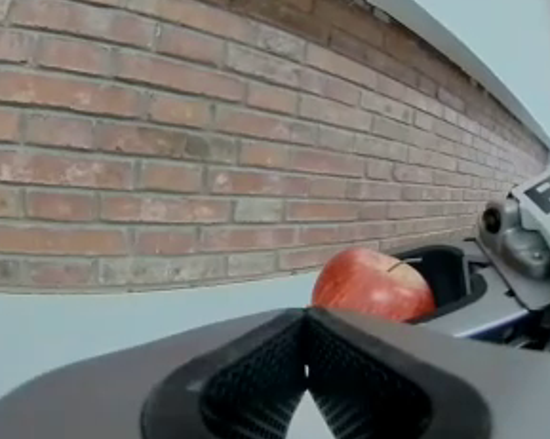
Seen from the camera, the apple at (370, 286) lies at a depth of 156mm.
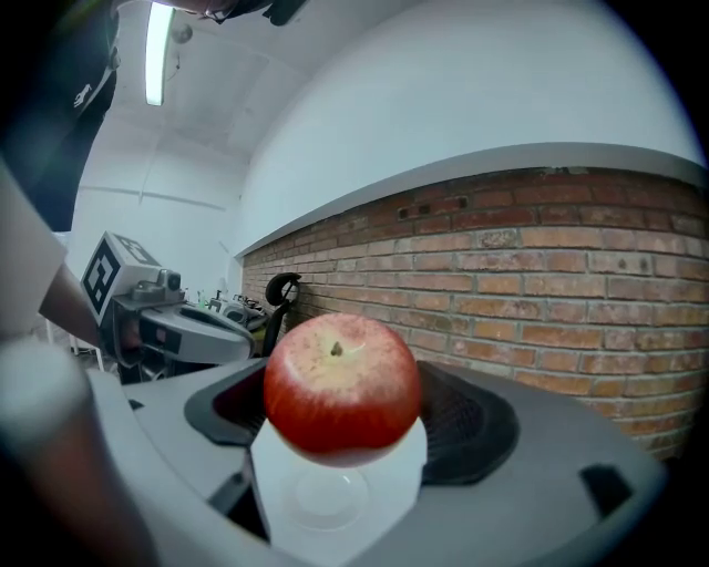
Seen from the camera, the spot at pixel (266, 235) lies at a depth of 1047mm.
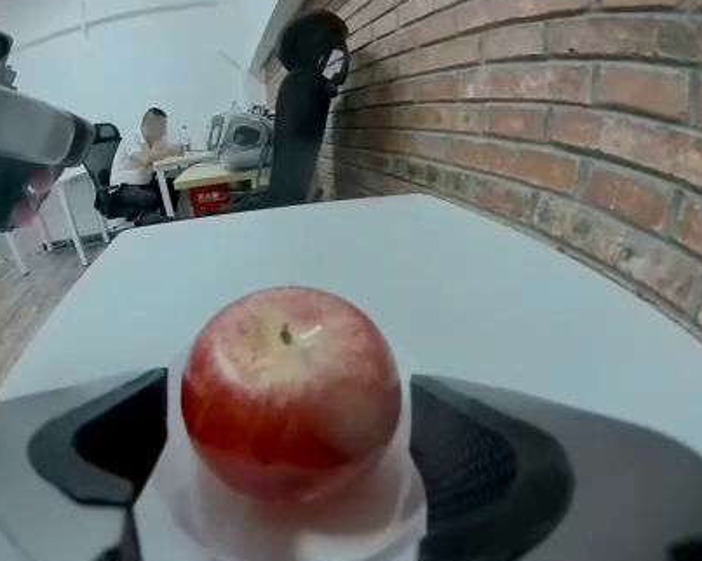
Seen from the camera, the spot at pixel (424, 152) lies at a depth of 529mm.
